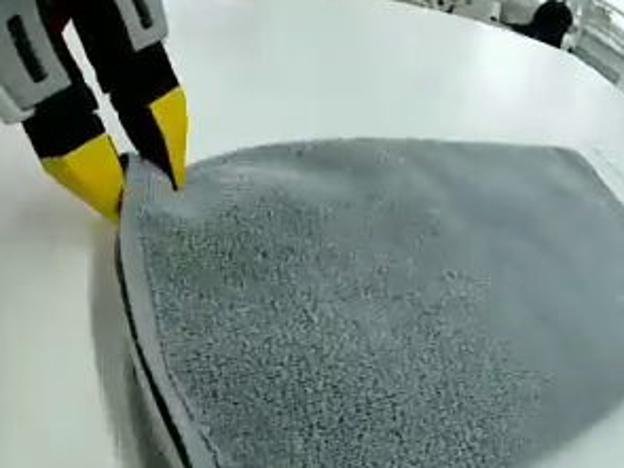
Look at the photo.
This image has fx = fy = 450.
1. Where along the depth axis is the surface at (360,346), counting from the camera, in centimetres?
15.6 cm.
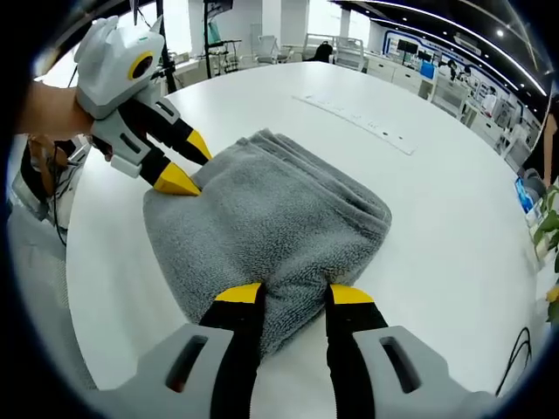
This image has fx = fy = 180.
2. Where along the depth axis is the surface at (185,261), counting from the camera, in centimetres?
12.0 cm.
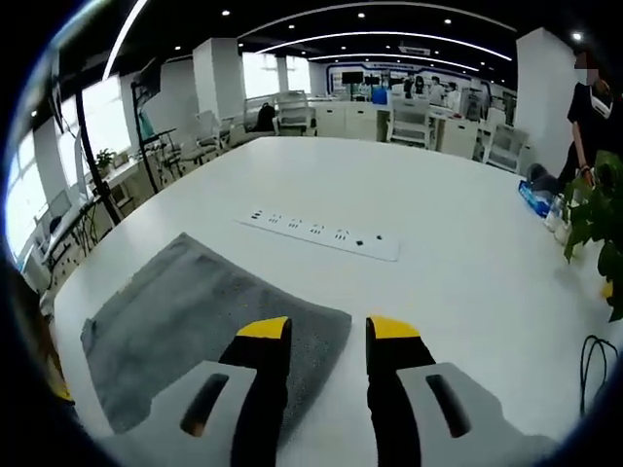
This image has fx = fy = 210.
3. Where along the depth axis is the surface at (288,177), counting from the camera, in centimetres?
51.6 cm.
